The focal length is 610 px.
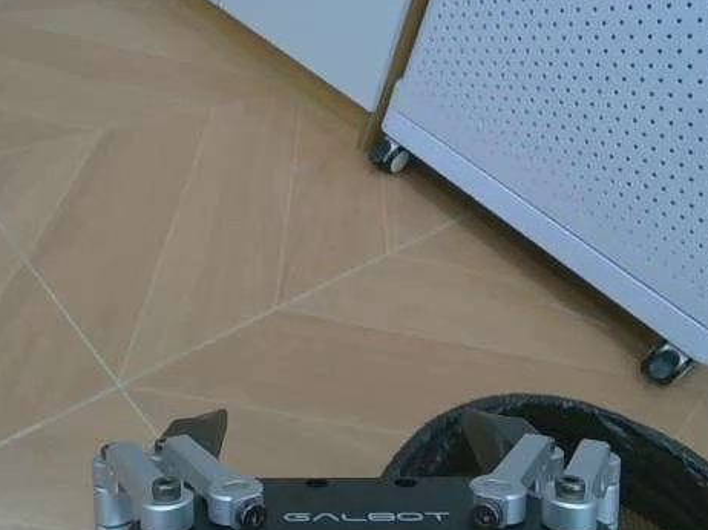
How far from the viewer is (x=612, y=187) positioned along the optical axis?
735 mm

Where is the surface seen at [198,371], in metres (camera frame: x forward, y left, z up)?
(0.588, 0.155, -0.106)

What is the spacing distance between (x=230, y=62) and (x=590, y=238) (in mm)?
701

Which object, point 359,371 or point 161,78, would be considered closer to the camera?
point 359,371

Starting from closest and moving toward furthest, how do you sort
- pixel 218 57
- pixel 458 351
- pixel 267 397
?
1. pixel 267 397
2. pixel 458 351
3. pixel 218 57

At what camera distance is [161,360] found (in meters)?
0.585

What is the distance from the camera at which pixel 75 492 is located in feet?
1.531

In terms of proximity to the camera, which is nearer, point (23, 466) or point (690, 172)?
point (23, 466)

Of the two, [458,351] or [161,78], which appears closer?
[458,351]

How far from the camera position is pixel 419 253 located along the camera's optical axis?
2.739 feet

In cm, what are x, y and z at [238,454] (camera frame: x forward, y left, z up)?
(53.4, 10.5, -17.1)

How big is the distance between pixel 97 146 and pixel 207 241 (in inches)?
9.13

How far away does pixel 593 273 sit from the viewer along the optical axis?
78.5cm

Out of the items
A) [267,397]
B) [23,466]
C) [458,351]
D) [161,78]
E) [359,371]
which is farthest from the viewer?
[161,78]

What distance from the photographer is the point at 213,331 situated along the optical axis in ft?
2.070

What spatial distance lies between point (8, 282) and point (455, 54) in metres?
0.612

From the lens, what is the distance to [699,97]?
64.6 centimetres

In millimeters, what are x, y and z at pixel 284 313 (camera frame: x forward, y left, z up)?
(679, 79, -55)

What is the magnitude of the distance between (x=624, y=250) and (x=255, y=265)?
0.445 meters

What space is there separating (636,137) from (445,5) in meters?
0.297

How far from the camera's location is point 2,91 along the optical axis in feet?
2.766

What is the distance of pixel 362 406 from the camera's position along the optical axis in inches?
24.22

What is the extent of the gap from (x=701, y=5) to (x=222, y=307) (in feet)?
1.873
